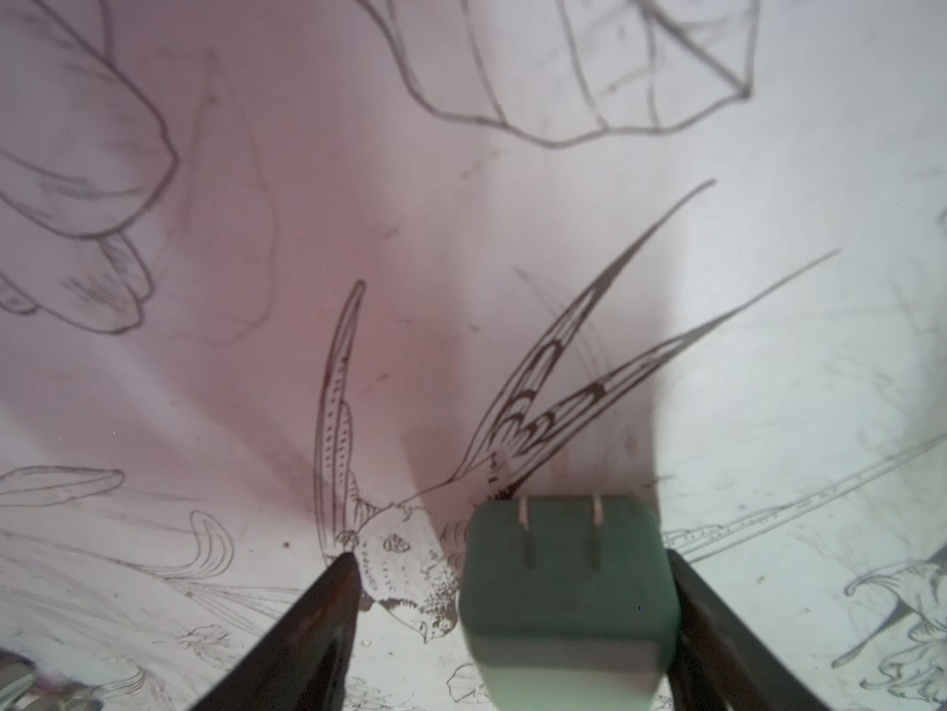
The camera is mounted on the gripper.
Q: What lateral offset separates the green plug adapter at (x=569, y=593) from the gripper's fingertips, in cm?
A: 1.2 right
